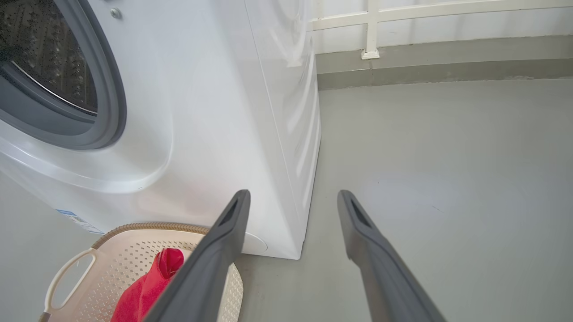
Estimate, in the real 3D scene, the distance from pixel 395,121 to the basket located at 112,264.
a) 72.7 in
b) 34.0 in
b
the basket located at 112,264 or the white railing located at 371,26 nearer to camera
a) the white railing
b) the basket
b
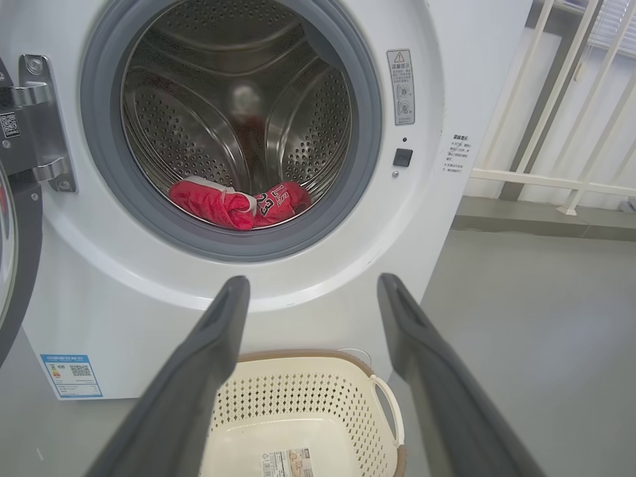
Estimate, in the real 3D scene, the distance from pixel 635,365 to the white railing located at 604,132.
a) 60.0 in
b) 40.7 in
b
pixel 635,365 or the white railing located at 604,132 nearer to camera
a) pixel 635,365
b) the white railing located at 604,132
a
